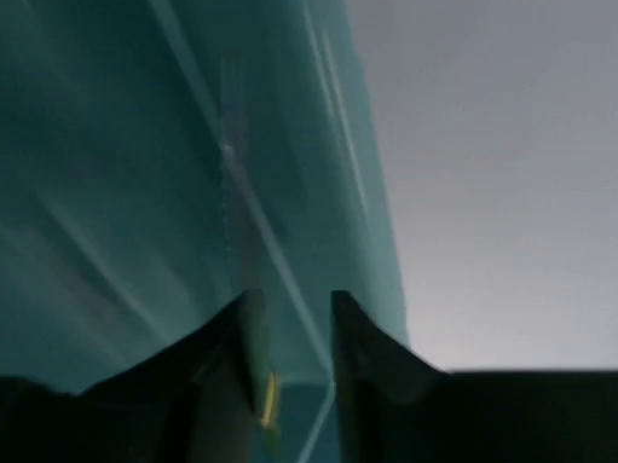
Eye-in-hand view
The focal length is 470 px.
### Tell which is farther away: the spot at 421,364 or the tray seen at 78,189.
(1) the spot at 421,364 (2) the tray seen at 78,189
(2)

